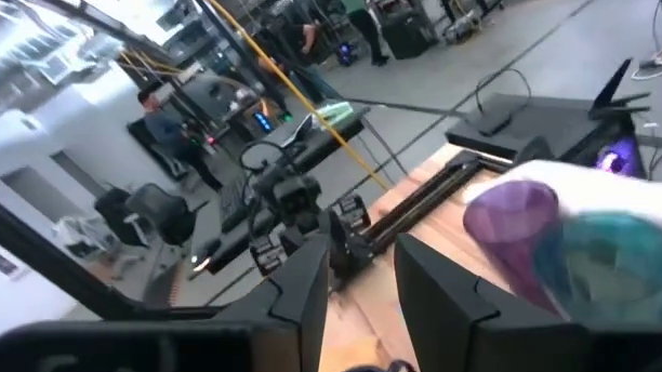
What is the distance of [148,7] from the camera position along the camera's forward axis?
14.796 ft

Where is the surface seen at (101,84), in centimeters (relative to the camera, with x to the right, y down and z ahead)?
(-311.9, -137.2, 471.9)

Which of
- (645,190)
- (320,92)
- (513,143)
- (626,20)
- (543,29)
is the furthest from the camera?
(543,29)

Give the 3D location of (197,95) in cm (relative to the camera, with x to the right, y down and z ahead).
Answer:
(-145.2, -98.1, 379.5)

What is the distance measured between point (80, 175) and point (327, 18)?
4284 millimetres

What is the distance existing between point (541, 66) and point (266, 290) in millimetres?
3444

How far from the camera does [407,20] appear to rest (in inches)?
186.73

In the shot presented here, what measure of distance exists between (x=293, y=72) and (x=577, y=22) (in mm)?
3093

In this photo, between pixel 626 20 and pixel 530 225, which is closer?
pixel 530 225

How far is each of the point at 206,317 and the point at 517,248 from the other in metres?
0.57

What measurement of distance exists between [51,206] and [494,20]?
20.951ft

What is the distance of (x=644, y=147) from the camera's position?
165.8 centimetres

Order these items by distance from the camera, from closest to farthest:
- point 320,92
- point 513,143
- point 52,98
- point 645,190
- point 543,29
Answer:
point 645,190 < point 513,143 < point 320,92 < point 543,29 < point 52,98

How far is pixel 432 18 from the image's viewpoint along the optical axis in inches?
188.69

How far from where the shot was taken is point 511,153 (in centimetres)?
105.3

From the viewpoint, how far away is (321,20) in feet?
18.01

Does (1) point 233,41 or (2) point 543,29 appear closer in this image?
(1) point 233,41

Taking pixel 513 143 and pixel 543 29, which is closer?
pixel 513 143

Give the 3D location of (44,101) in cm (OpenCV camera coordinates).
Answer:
(-373.1, -110.7, 453.3)

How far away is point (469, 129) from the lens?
4.171ft

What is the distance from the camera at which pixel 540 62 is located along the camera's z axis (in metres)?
2.90

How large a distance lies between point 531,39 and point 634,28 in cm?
91.4

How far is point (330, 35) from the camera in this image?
5.74 m
